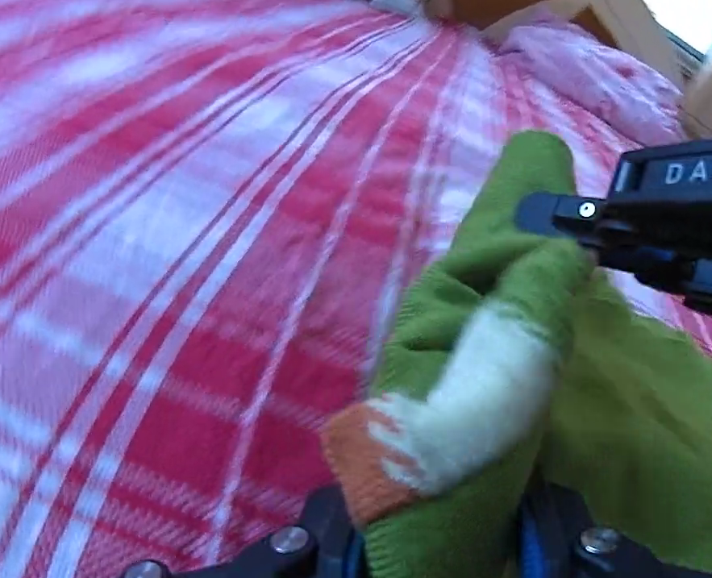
1. From where this photo was taken, how far away is point (235, 424) in inches? Roughly is fine.
6
2. Looking at this photo, is point (553, 503) or point (98, 318) farther from where the picture was taken?
point (98, 318)
3. Can you tell how far point (237, 59) is from the camera in inches? Roughly is fine.
17
4. Depth of point (668, 305) from the viewer in inches? Roughly is fine.
15
5. Could you estimate how far point (114, 108) is from the camera in inches? Roughly is fine.
12
